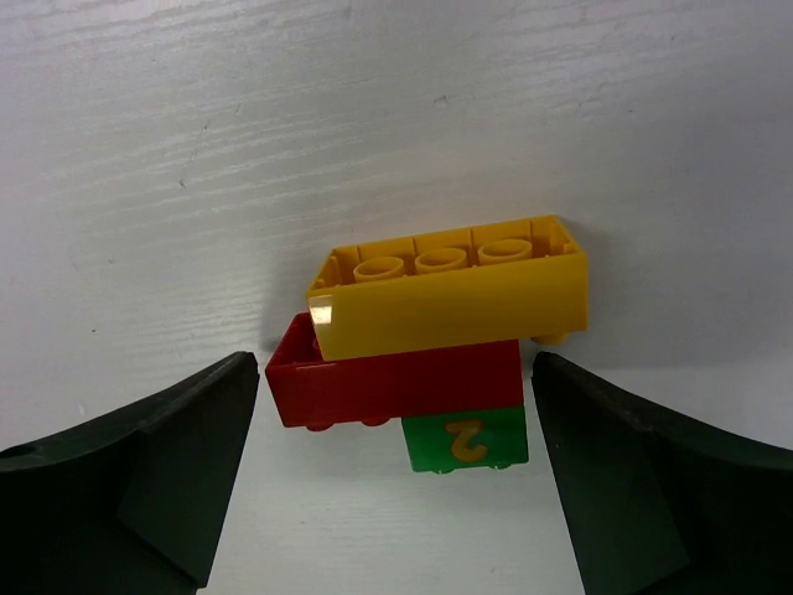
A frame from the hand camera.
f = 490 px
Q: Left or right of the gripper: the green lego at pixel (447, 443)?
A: right
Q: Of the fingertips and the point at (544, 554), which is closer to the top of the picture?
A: the fingertips
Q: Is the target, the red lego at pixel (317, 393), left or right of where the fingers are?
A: left
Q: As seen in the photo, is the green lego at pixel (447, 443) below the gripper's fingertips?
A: yes
